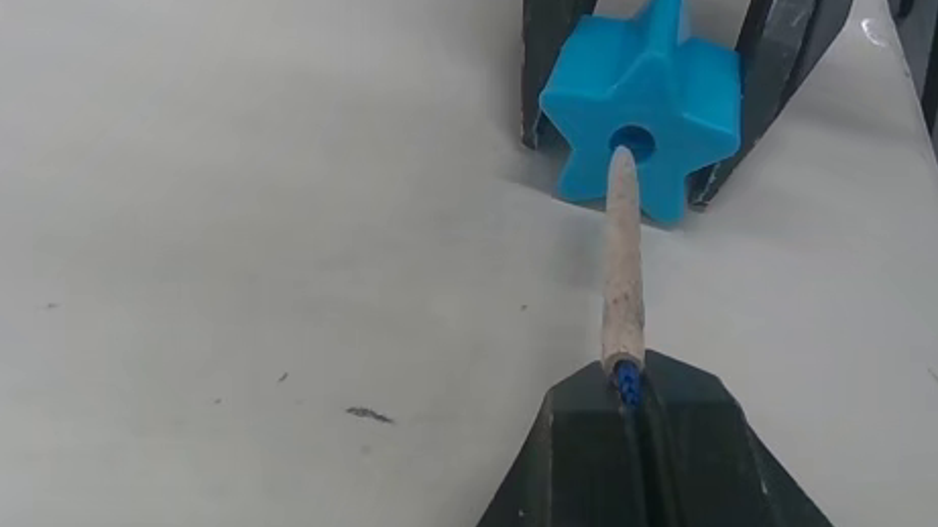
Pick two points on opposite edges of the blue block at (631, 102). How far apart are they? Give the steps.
True size: about 3.3 cm
Edge pixels: (542, 102), (739, 102)
Size in pixels = 739 - 542 = 197 px
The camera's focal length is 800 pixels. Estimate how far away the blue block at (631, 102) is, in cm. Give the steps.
Distance = focal length * true size / size in pixels = 800 * 3.3 / 197 = 13.4 cm
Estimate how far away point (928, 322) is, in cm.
14.6
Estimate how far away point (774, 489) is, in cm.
6.8
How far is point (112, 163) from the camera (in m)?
0.132
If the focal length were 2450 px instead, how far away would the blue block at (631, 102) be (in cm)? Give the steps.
Distance = focal length * true size / size in pixels = 2450 * 3.3 / 197 = 41.0 cm
